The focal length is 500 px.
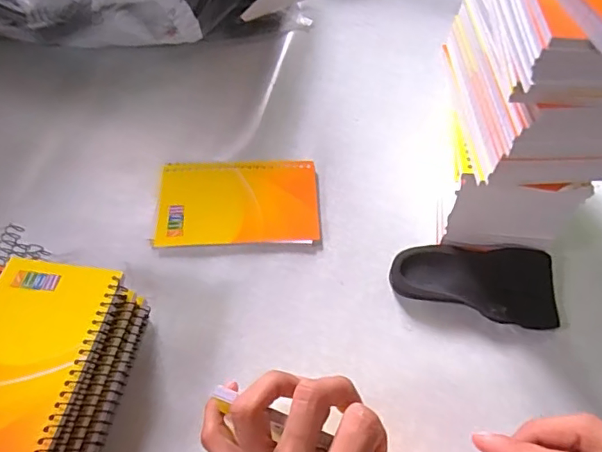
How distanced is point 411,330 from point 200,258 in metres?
0.171

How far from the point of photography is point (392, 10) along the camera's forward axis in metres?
0.571

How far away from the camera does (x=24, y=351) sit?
30.8 cm

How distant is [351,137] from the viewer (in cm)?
47.0

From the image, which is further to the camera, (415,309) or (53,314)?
(415,309)

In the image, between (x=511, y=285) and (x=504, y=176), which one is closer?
(x=504, y=176)

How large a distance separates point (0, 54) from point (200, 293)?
13.51 inches

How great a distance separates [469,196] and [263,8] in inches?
13.14

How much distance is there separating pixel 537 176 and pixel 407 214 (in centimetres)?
12.0

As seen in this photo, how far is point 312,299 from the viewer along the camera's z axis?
1.261 feet

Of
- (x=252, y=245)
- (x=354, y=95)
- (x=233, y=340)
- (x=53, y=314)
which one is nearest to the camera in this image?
(x=53, y=314)

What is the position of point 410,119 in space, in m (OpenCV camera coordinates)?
(0.104, -0.101, 0.475)

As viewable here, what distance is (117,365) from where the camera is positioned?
0.335 metres

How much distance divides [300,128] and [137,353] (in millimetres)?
248

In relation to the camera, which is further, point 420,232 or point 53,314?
point 420,232

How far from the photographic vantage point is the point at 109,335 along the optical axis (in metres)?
0.332

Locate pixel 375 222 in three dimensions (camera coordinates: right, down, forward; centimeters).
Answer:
(6.2, -0.3, 42.0)

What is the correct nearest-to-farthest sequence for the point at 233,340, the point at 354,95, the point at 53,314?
the point at 53,314 < the point at 233,340 < the point at 354,95

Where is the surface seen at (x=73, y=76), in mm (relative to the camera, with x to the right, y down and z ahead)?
(-228, -150, 511)

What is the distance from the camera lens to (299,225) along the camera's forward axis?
41.1 cm

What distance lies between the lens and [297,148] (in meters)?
0.465

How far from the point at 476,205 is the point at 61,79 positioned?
41.5 cm

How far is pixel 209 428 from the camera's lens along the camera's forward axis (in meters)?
0.279
